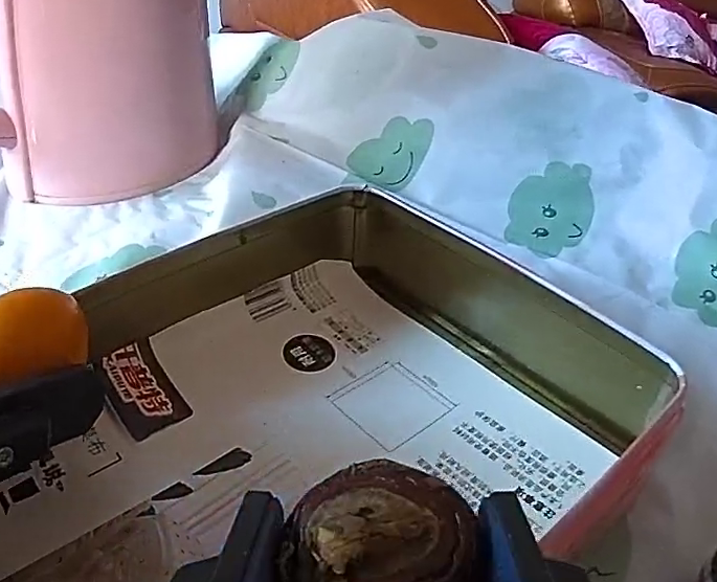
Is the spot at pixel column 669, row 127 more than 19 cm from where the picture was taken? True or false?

true

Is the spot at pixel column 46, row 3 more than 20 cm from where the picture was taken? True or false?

true

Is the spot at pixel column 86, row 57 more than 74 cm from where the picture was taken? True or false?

false

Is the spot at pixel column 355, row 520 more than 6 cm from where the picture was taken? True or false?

true

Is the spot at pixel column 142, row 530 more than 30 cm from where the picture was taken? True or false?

false

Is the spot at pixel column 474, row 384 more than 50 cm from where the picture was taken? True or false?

false

